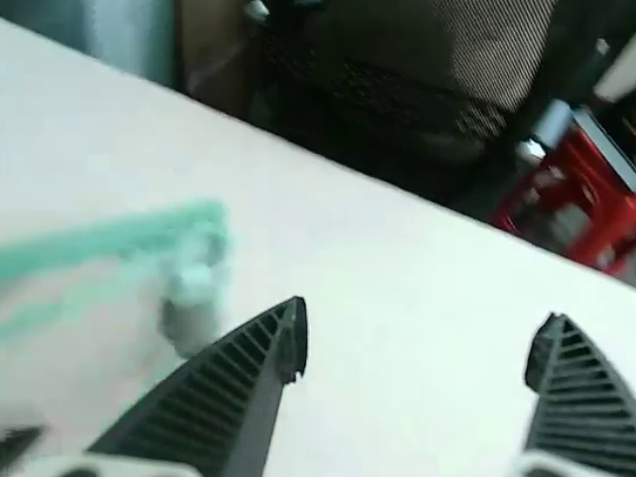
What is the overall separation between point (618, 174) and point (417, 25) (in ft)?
2.113

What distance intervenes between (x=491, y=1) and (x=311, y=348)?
0.488 meters

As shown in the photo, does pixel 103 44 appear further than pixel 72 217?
Yes

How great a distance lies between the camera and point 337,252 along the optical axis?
0.440 metres

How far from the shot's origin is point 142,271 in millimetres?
396

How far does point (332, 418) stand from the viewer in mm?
355

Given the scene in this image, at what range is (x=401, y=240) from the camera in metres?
0.463

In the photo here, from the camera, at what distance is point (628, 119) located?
46.15 inches

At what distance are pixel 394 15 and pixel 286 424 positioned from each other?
55.6 centimetres

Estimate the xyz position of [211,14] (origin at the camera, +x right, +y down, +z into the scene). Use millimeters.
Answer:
(-236, -497, 1181)

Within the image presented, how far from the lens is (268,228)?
44.1 centimetres

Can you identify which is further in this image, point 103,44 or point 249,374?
point 103,44

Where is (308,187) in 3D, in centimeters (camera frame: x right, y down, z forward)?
(-0.9, -4.6, 47.8)

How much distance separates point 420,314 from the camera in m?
0.419

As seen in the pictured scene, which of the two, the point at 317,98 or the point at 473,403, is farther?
the point at 317,98

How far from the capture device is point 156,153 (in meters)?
0.470

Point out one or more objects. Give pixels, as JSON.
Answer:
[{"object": "black mesh chair", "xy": [419, 29]}, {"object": "pouch", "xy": [92, 247]}]

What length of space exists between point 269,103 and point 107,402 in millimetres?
614
